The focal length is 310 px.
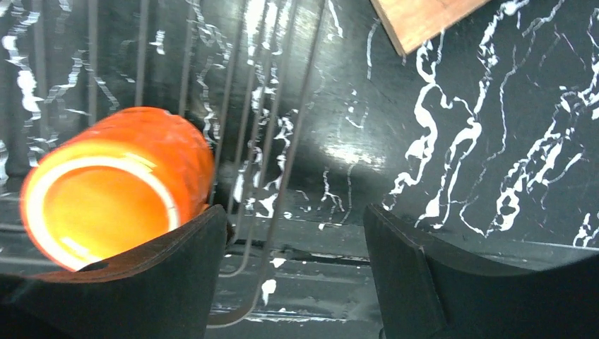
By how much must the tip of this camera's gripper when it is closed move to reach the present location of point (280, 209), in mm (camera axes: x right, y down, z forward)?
(-16, 13, 123)

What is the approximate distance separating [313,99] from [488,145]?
16.3 cm

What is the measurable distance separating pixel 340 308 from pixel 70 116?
29.3cm

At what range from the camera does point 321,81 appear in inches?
9.51

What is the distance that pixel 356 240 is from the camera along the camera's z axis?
29.1 cm

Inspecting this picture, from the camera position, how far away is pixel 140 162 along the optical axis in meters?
0.151

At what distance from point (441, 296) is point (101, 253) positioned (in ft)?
0.561

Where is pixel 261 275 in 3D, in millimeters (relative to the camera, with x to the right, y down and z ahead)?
(-37, 99, 292)

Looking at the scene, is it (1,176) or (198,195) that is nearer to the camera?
(198,195)

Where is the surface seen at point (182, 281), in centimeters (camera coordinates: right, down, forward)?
(-3.6, 3.4, 9.4)

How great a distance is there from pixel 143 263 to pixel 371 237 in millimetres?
93

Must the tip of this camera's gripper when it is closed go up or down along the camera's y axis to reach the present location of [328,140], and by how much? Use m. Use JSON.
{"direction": "up", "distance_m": 0.046}

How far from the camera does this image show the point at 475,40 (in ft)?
0.795

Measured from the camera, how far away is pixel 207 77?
0.764ft

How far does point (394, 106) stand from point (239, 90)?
0.416ft

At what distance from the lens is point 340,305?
311 mm

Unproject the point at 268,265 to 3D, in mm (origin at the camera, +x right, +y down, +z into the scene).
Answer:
(-30, 88, 290)

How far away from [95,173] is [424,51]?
239 millimetres

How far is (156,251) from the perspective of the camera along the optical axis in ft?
0.293

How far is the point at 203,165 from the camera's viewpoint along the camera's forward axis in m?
0.206

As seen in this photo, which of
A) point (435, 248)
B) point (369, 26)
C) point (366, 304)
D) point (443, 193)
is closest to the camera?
point (435, 248)

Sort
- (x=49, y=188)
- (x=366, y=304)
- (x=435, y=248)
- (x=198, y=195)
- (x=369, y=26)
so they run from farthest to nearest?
(x=366, y=304) > (x=369, y=26) > (x=198, y=195) > (x=49, y=188) > (x=435, y=248)

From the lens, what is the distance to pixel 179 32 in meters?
0.222

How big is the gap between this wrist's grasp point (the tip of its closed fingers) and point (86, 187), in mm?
105

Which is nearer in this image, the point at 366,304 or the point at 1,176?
the point at 1,176

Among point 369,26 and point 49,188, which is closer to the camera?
point 49,188

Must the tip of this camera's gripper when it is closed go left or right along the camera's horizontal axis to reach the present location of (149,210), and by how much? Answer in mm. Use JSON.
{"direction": "left", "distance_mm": 77}
